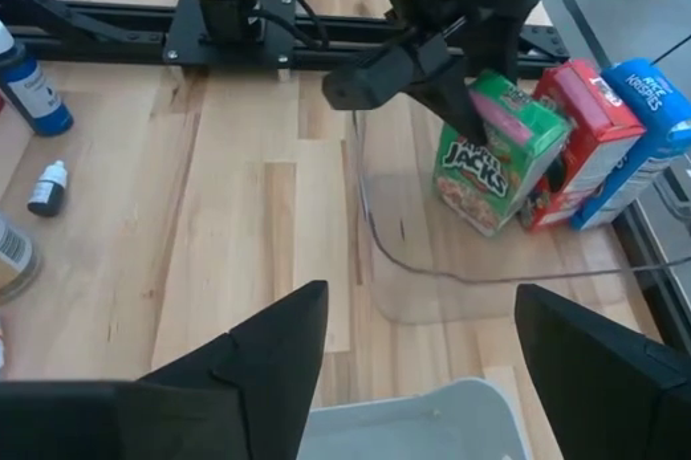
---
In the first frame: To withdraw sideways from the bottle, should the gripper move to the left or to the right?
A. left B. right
B

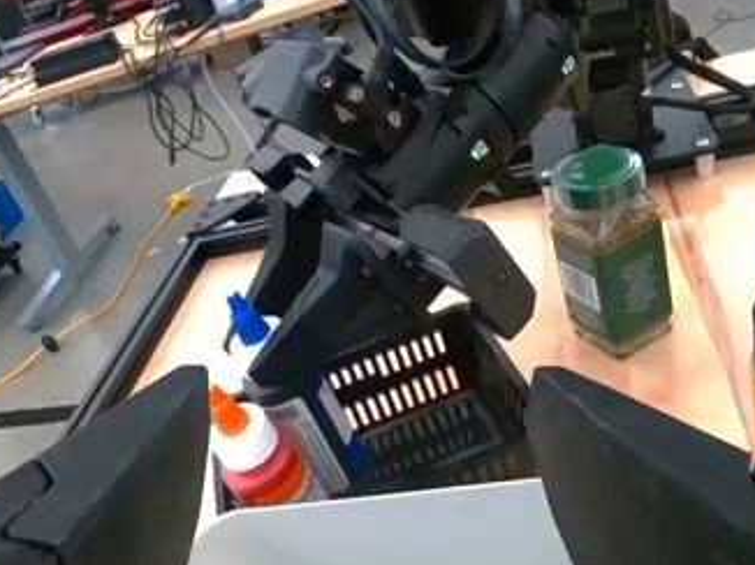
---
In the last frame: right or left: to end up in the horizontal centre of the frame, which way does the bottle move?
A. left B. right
B

